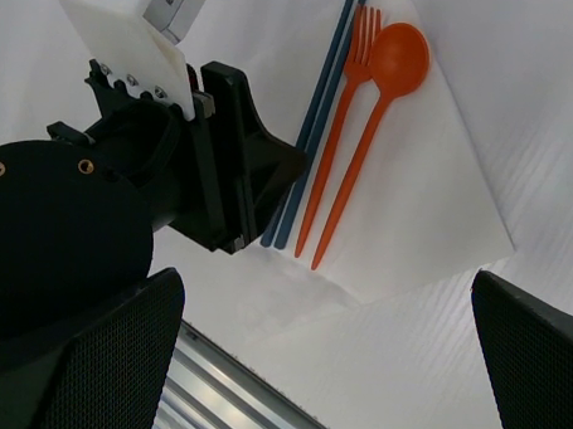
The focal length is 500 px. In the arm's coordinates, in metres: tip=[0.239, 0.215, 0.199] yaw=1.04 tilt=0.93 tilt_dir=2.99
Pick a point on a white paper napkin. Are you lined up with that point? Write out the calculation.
White paper napkin: pixel (422, 223)
Where the gripper would land if lowered straight down: (457, 241)
Error right in the picture: about -0.023 m
Error up in the picture: about 0.011 m
Picture right, in the arm's axes = (cos(yaw), sin(yaw)) = (cos(1.04), sin(1.04)) = (0.506, 0.862)
Picture up, in the arm's axes = (-sin(yaw), cos(yaw)) = (-0.862, 0.506)
Move = error right * picture right + error up * picture up = -0.023 * (0.506, 0.862) + 0.011 * (-0.862, 0.506) = (-0.021, -0.014) m
Goal = tip + move = (0.239, 0.215) + (-0.021, -0.014) = (0.218, 0.201) m
Length of the move = sqrt((-0.021)^2 + (-0.014)^2) = 0.025 m
Lined up (within 0.02 m)? 0.025 >= 0.02, so no
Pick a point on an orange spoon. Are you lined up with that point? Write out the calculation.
Orange spoon: pixel (399, 55)
Where the gripper would land if lowered straight down: (457, 241)
Error right in the picture: about -0.033 m
Error up in the picture: about 0.115 m
Picture right, in the arm's axes = (cos(yaw), sin(yaw)) = (cos(1.04), sin(1.04)) = (0.506, 0.862)
Picture up, in the arm's axes = (-sin(yaw), cos(yaw)) = (-0.862, 0.506)
Move = error right * picture right + error up * picture up = -0.033 * (0.506, 0.862) + 0.115 * (-0.862, 0.506) = (-0.116, 0.030) m
Goal = tip + move = (0.239, 0.215) + (-0.116, 0.030) = (0.123, 0.245) m
Length of the move = sqrt((-0.116)^2 + 0.030^2) = 0.120 m
Lined up (within 0.02 m)? 0.120 >= 0.02, so no
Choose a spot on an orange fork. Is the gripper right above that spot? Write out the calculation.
Orange fork: pixel (365, 18)
Where the gripper would land if lowered straight down: (457, 241)
Error right in the picture: about -0.061 m
Error up in the picture: about 0.147 m
Picture right, in the arm's axes = (cos(yaw), sin(yaw)) = (cos(1.04), sin(1.04)) = (0.506, 0.862)
Picture up, in the arm's axes = (-sin(yaw), cos(yaw)) = (-0.862, 0.506)
Move = error right * picture right + error up * picture up = -0.061 * (0.506, 0.862) + 0.147 * (-0.862, 0.506) = (-0.158, 0.022) m
Goal = tip + move = (0.239, 0.215) + (-0.158, 0.022) = (0.081, 0.237) m
Length of the move = sqrt((-0.158)^2 + 0.022^2) = 0.160 m
Lined up (within 0.02 m)? 0.160 >= 0.02, so no
